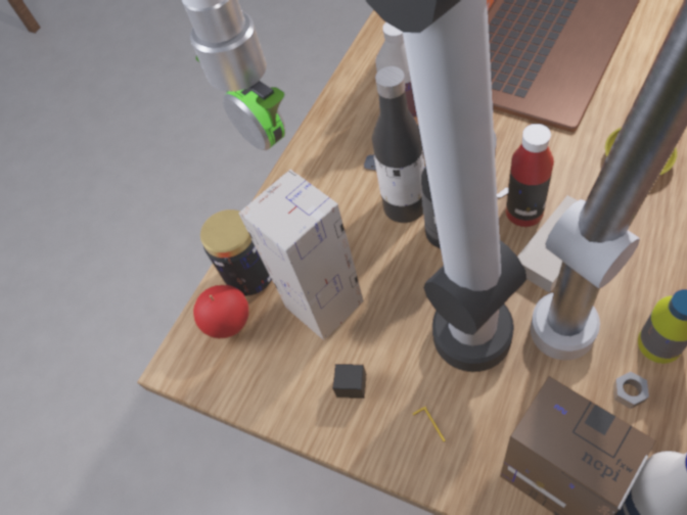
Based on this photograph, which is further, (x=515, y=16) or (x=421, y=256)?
(x=515, y=16)

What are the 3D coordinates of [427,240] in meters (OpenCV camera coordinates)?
(0.111, -0.022, 0.831)

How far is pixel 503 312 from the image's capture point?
72.4cm

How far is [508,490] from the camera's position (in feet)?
2.15

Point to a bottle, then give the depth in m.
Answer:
[671,326], 0.638 m

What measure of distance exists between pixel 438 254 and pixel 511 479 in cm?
29.4

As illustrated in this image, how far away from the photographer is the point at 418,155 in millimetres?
752

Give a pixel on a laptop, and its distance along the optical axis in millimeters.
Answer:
[552, 55], 956 millimeters

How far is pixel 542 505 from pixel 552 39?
690 mm

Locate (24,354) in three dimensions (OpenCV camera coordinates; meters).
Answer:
(-0.876, 0.266, 1.813)

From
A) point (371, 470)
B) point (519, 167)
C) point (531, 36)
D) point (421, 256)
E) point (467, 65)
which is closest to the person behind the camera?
point (467, 65)

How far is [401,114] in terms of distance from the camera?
0.70 meters

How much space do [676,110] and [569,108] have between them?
470mm

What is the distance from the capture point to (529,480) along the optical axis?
603 mm

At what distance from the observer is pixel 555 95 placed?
91.4 cm

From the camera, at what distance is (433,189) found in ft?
1.68

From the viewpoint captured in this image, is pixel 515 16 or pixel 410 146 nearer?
pixel 410 146

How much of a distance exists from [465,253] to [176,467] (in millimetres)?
1251

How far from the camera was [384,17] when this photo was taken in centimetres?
38.2
